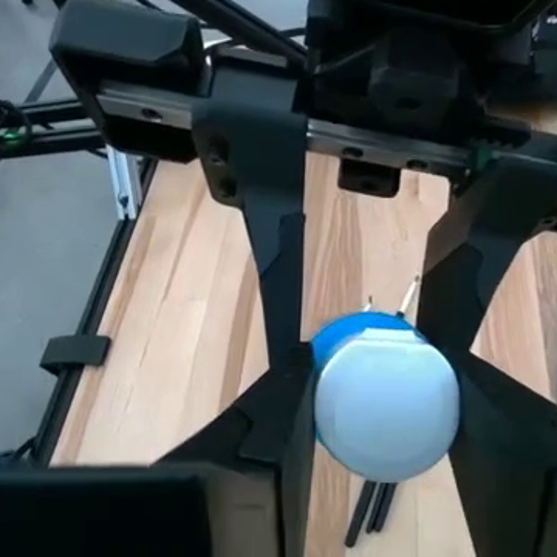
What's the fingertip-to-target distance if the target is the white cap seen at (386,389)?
1.9 cm in a straight line.
